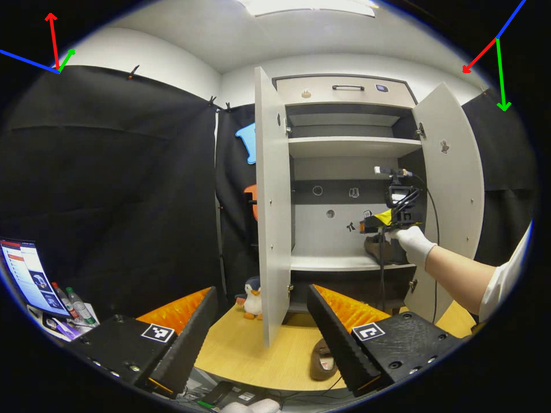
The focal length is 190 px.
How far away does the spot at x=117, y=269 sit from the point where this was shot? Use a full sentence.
The spot at x=117, y=269 is at a depth of 49.2 cm.
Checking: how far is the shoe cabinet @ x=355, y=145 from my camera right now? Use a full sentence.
Measured from the camera, the shoe cabinet @ x=355, y=145 is 52.3 cm away.
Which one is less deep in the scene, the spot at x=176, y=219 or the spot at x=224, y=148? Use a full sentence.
Of the spot at x=224, y=148 and the spot at x=176, y=219, the one nearer the lens is the spot at x=176, y=219.
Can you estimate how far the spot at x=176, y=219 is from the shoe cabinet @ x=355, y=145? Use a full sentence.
The straight-line distance between the shoe cabinet @ x=355, y=145 and the spot at x=176, y=219 is 84.7 cm.
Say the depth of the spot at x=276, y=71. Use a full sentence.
The camera is separated from the spot at x=276, y=71 by 128.6 cm.
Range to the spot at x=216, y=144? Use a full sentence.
From the look of it, the spot at x=216, y=144 is 104.1 cm from the camera.
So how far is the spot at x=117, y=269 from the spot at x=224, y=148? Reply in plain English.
Straight-line distance, the spot at x=117, y=269 to the spot at x=224, y=148: 94.8 cm.
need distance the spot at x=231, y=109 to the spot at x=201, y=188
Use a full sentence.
In the real scene, the spot at x=231, y=109 and the spot at x=201, y=188 are separated by 64.8 cm, point to point.
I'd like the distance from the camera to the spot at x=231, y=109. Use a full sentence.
The spot at x=231, y=109 sits 104.7 cm from the camera.
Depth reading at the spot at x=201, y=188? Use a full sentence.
The spot at x=201, y=188 appears at a camera distance of 95.6 cm.
